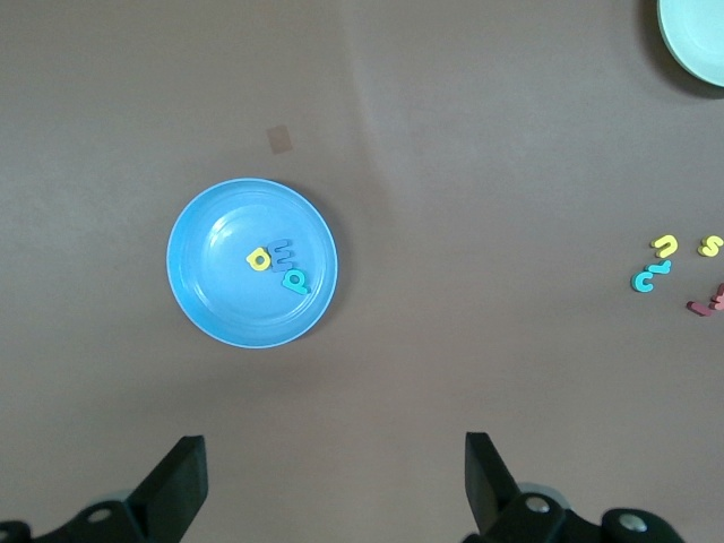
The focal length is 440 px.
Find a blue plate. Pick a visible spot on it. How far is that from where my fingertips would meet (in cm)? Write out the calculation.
Where the fingertips would meet: at (338, 442), depth ≈ 16.4 cm
Blue plate: at (242, 306), depth ≈ 53.3 cm
Forward = object depth - fingertip depth = 53.3 - 16.4 = 36.9 cm
Right of the fingertips ≈ -13.9 cm
Down from the fingertips ≈ -2.6 cm
Total distance = √(forward² + right² + down²) = √(36.9² + (-13.9)² + (-2.6)²) = 39.5 cm
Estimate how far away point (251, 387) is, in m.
0.56
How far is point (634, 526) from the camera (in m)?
0.09
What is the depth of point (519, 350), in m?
0.55
